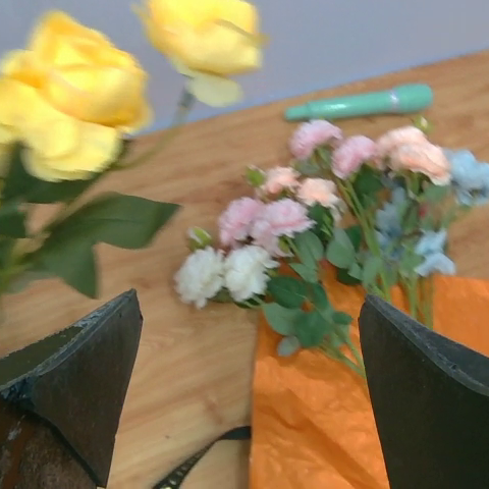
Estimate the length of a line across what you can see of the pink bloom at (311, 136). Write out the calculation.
Actual span ≈ 7.0 cm
Opposite edges: (289, 149), (334, 124)
Span in the image = √((334 − 289)² + (149 − 124)²) = 51 px
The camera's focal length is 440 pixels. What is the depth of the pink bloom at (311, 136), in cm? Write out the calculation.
Depth = focal length × actual span / span in the image = 440 × 7.0 / 51 = 60.4 cm
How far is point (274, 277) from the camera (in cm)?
51.5
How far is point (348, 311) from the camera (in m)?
0.555
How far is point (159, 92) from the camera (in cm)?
63.4
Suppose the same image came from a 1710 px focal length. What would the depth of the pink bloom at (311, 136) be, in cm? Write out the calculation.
Depth = focal length × actual span / span in the image = 1710 × 7.0 / 51 = 234.7 cm
